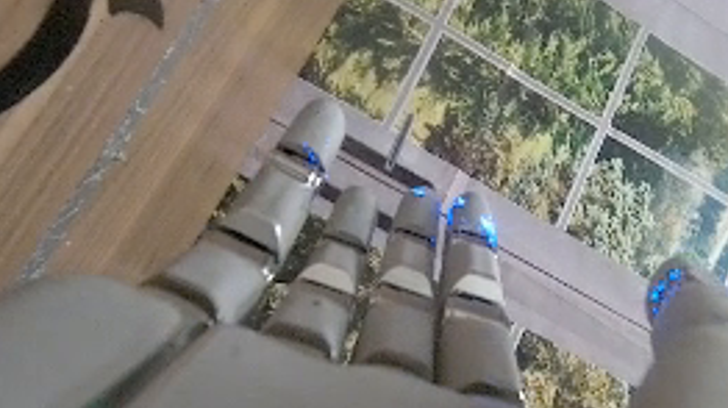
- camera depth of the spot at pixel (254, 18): 42.0 cm
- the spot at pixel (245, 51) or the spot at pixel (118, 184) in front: the spot at pixel (118, 184)
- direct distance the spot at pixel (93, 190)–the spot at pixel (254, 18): 14.6 cm
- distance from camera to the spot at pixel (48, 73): 24.7 cm
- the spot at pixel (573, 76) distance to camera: 62.7 cm
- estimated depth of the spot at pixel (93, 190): 33.7 cm
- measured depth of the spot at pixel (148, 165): 38.6 cm
